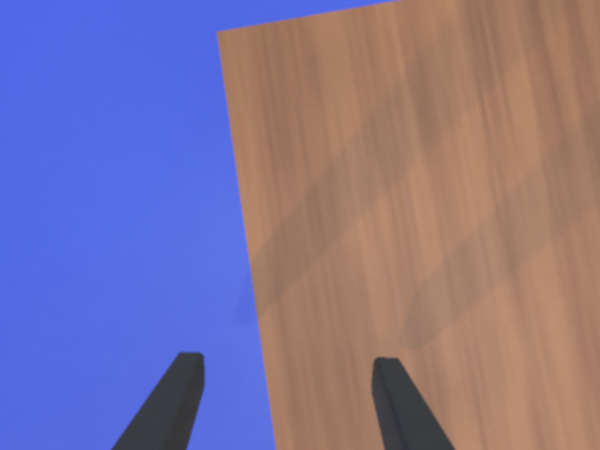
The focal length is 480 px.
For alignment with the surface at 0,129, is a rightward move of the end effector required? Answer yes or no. no
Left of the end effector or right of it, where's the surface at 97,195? left
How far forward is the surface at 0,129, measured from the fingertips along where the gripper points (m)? 0.038
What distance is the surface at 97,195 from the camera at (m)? 0.135
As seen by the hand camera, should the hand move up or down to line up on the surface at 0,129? up
